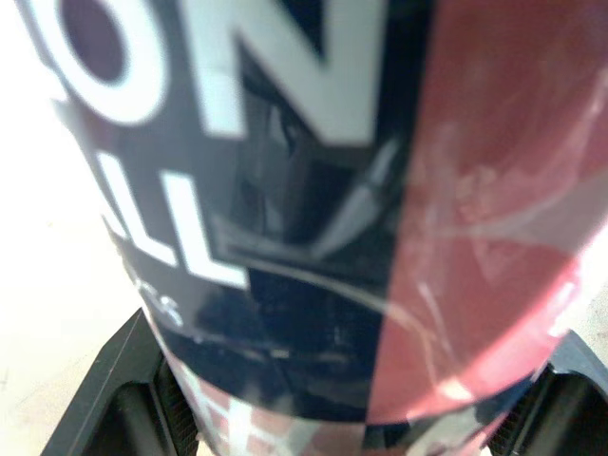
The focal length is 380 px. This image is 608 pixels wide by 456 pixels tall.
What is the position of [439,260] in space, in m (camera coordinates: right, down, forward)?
(0.016, 0.004, 0.045)

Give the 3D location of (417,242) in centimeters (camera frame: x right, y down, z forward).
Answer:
(1.3, 0.2, 4.3)

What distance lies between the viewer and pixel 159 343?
0.204ft

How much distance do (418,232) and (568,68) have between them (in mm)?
22

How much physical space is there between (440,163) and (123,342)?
0.06 metres

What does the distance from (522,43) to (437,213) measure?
18 mm

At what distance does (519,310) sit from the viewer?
51 mm

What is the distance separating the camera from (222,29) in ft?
0.12

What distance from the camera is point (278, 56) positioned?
0.117ft

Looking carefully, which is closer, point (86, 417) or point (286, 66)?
point (286, 66)

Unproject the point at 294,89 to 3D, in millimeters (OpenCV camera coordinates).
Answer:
(-1, -14, 37)

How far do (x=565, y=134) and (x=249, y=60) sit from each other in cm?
3.4

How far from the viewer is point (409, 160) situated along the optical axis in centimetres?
3.9

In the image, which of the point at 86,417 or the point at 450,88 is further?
the point at 86,417

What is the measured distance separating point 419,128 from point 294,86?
1.3 centimetres

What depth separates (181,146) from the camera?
0.04 meters

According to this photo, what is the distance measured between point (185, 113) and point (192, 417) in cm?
5.7

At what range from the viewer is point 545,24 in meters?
0.03

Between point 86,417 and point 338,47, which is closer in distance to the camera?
point 338,47

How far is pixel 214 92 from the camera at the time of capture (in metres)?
0.04

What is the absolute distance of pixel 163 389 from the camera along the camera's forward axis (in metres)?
0.06
